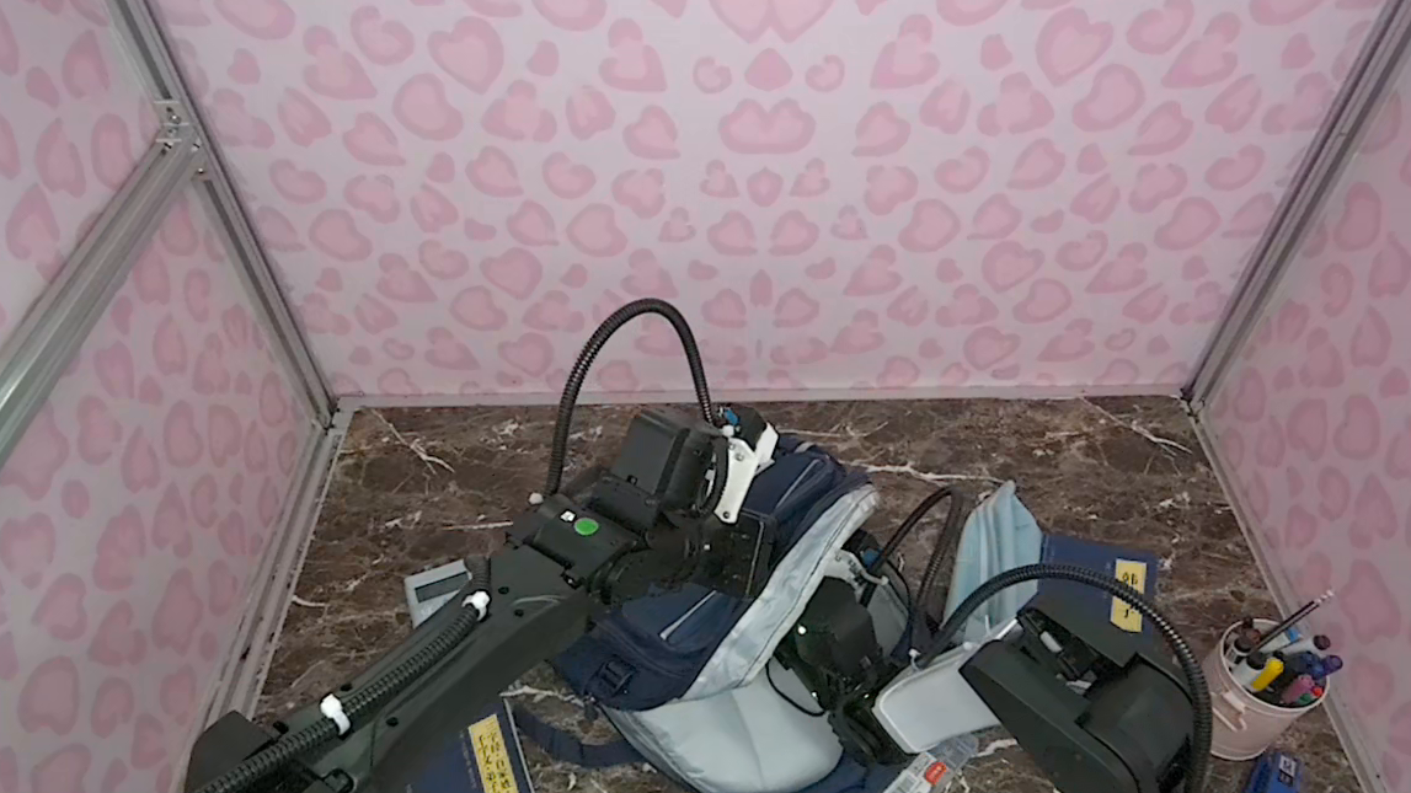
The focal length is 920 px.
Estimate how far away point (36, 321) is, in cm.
74.7
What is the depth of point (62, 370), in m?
0.744
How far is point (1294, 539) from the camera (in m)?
1.099
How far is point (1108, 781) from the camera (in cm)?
53.2
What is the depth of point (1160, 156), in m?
1.008
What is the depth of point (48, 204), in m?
0.787
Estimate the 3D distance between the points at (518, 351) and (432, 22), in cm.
41.6
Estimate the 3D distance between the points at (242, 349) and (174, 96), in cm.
29.7
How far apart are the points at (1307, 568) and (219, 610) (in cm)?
125.8
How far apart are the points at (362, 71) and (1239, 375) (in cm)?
110.6
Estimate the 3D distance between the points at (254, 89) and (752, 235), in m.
0.547
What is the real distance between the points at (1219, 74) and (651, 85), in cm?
58.0
